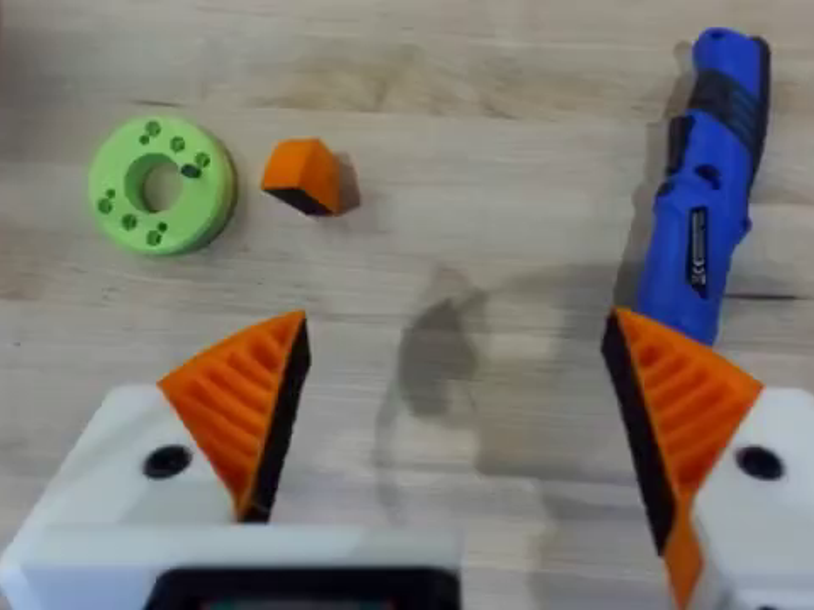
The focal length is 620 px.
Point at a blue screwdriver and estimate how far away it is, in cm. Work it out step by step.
Pixel: (713, 187)
Edge pixels: (664, 175), (749, 194)
Size in the image = √((749 − 664)² + (194 − 175)²) = 87 px
Physical size ≈ 4.7 cm
Depth = focal length × physical size / size in the image = 620 × 4.7 / 87 = 33.5 cm
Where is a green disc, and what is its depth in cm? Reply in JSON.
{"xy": [161, 183], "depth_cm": 40.7}
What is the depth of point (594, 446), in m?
0.387
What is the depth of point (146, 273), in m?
0.409
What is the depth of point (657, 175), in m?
0.391
